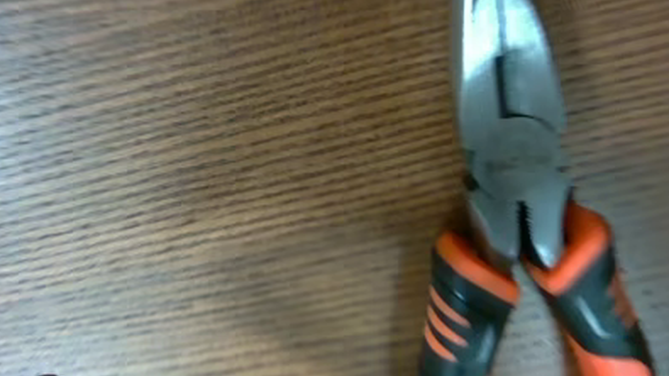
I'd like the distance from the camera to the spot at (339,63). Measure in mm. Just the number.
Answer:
110
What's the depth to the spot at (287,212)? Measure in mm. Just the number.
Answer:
119
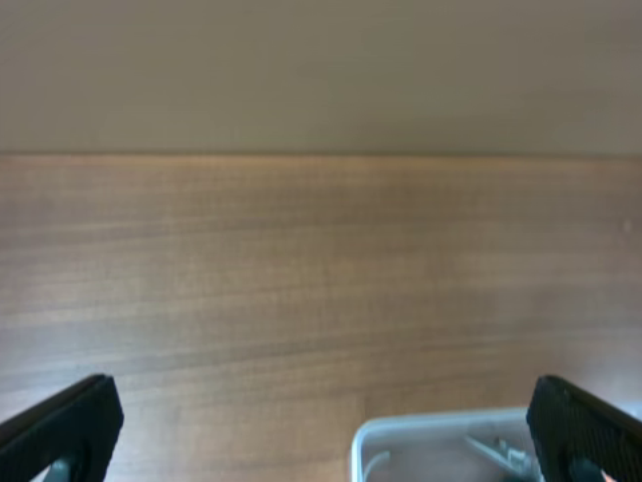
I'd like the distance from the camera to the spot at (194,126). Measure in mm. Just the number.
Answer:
477
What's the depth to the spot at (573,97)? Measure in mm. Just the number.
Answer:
480
